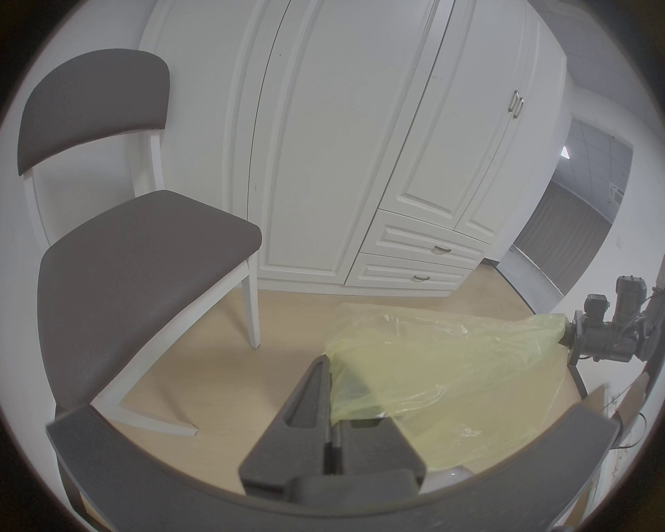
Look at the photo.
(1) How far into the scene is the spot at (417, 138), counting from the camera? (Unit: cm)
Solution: 42.3
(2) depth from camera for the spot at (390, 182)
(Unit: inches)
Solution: 20.1
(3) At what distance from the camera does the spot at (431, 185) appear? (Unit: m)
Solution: 0.533
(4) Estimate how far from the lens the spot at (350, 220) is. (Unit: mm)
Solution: 579
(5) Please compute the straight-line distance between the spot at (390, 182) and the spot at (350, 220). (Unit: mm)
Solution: 175
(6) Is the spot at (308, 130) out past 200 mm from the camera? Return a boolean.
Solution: True
